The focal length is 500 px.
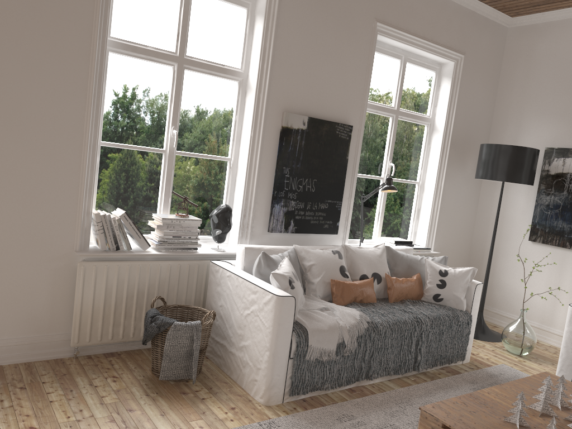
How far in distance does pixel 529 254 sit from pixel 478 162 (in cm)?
110

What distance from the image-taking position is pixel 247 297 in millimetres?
2946

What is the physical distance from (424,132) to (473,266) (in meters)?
1.56

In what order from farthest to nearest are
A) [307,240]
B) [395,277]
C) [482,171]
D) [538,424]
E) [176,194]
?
[482,171]
[307,240]
[395,277]
[176,194]
[538,424]

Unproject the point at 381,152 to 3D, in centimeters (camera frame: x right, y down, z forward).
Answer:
(90, -58, 464)

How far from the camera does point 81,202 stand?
296cm

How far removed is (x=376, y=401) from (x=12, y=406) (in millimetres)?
1982

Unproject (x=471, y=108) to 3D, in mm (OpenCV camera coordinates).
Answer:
(1865, -1063, 4975)

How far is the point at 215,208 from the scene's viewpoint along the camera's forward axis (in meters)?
3.55

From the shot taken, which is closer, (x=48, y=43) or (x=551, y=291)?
(x=48, y=43)

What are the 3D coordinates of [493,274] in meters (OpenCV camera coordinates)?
(2.15, 0.62, 5.12)

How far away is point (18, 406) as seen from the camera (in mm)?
2445

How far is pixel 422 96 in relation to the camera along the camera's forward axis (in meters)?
4.84

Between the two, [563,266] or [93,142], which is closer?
[93,142]

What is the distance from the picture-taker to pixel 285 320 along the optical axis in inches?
108

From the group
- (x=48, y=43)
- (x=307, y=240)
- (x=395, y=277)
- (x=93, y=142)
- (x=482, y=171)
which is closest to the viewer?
(x=48, y=43)

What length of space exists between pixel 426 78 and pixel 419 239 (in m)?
1.59

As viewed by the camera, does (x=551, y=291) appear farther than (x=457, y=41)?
No

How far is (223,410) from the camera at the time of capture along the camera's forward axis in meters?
2.66

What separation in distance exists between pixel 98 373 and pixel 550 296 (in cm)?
399

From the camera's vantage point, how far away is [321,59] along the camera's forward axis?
12.5ft

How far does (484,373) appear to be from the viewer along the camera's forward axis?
366 centimetres

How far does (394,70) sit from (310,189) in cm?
154
